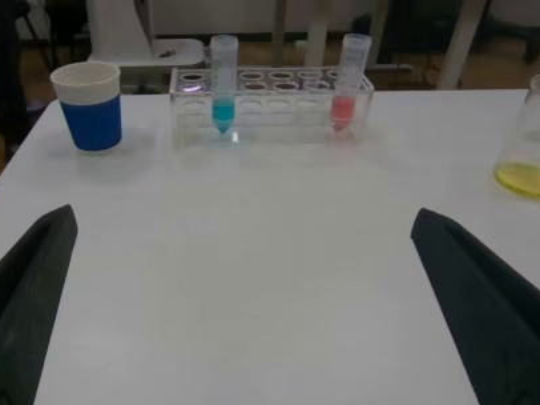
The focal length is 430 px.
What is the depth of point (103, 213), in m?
0.44
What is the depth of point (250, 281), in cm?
36.4
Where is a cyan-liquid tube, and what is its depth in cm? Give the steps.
Location: (225, 41)
Endpoints: (224, 35), (224, 132)
Size in the image = 132 − 35 = 97 px
Real size ≈ 10.9 cm
Depth = focal length × real size / size in the image = 430 × 10.9 / 97 = 48.3 cm
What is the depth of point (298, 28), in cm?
329.7
